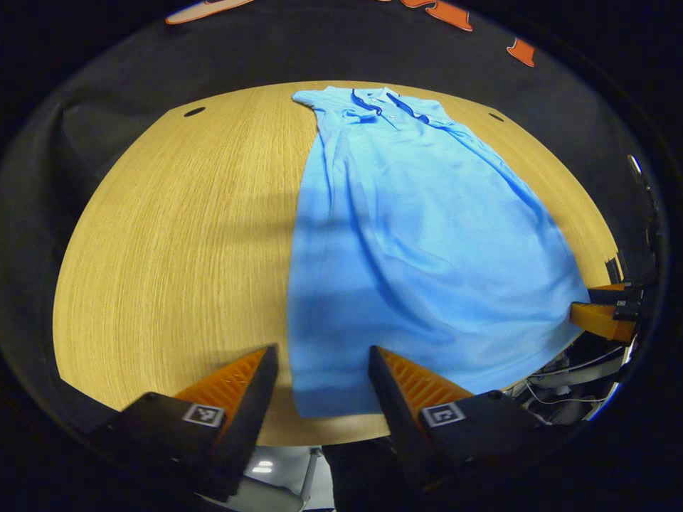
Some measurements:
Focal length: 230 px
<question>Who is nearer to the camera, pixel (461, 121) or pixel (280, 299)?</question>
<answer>Pixel (280, 299)</answer>
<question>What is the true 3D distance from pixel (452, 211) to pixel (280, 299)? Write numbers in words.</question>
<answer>One hundred ninety-two millimetres</answer>
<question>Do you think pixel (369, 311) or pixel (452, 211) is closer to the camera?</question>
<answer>Pixel (369, 311)</answer>
